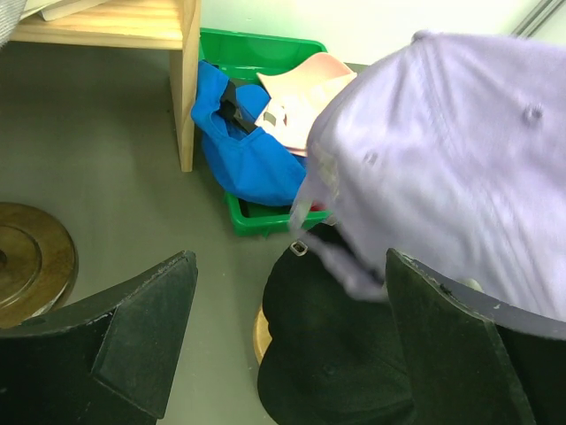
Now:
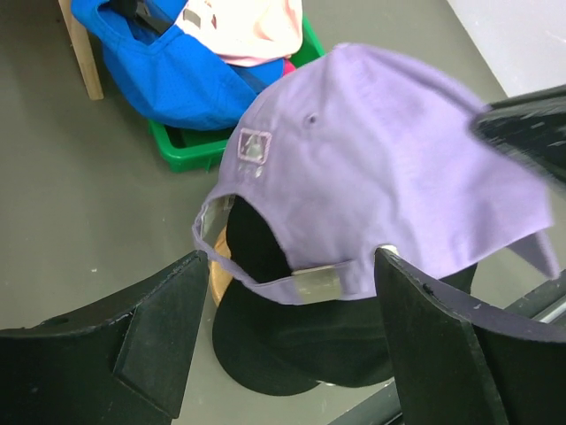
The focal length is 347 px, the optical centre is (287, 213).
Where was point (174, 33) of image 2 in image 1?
[258, 132]
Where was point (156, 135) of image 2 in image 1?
[231, 204]
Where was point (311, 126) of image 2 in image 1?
moved
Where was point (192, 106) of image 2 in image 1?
[264, 187]
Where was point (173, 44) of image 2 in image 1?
[256, 140]
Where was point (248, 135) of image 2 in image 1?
moved
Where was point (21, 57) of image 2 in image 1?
[139, 137]
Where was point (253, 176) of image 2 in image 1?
moved
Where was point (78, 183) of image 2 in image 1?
[163, 236]
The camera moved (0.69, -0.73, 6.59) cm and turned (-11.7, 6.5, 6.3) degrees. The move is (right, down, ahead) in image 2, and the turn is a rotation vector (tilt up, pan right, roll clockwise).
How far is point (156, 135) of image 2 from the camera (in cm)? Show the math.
In image 1: (231, 204)
Lens distortion: small
Without the rotation = (231, 204) rotated by (11.7, -6.5, -6.3) degrees = (183, 139)
Disparity in x = 183 - 156 = 27 px
Pixels from centre = 183 - 287 = -104 px
Depth = (focal length * move right - pixels from centre * move ahead) / disparity = (347 * 0.69 - (-104) * 6.59) / 27 = (239.43 - (-685.36)) / 27 = 924.79 / 27 = 34.3 cm
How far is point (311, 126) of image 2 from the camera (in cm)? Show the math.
In image 1: it moved, so can't triangulate
Depth by eye ≈ 17.4 cm
